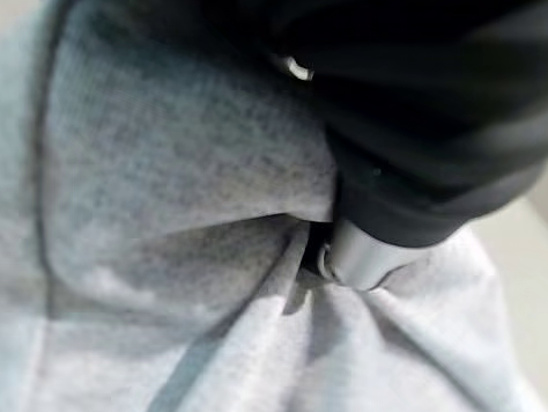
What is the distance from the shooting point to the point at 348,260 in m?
0.09

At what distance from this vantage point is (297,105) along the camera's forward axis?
0.249 ft

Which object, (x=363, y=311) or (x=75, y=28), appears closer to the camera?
(x=75, y=28)

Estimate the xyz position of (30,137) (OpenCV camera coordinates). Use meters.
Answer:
(-0.049, -0.014, 0.072)

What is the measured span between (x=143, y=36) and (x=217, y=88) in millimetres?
16

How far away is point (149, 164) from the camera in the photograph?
7.7 centimetres

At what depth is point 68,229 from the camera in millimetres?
79

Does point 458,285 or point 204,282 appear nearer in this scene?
point 204,282

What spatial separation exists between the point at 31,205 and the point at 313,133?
0.06 meters

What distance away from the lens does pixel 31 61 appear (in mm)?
68

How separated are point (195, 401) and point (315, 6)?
0.285 ft

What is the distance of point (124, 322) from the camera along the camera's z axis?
0.09m

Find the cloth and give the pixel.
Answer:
(101,291)

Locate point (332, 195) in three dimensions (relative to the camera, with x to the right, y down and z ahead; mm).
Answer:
(13, -2, 81)

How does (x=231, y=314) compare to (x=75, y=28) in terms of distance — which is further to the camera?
(x=231, y=314)

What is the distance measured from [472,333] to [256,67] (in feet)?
0.34

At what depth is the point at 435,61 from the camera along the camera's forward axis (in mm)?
47

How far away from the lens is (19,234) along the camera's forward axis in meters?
0.08
